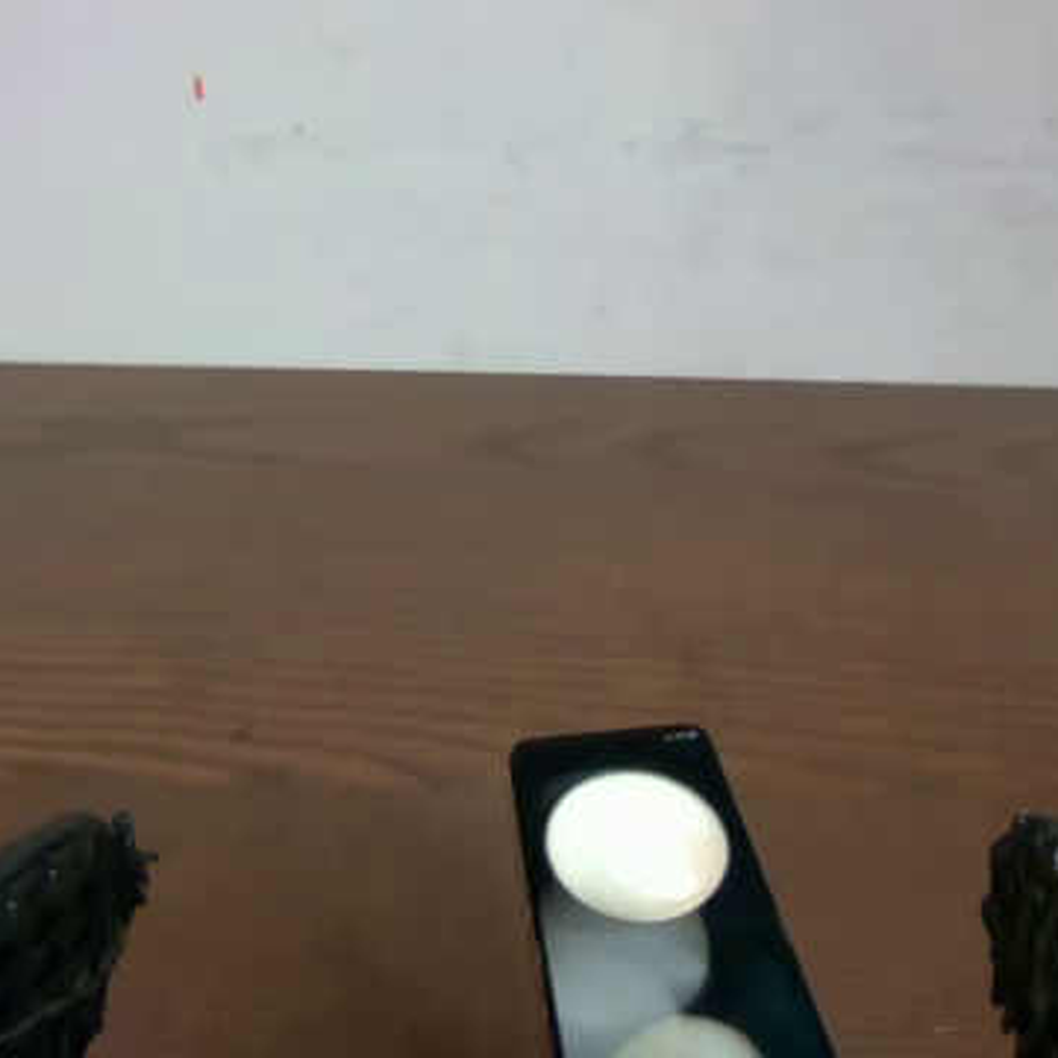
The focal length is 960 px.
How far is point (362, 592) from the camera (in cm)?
41.0
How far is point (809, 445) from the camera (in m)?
0.54
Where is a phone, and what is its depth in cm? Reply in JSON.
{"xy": [671, 980], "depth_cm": 25.5}
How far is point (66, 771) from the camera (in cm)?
31.9
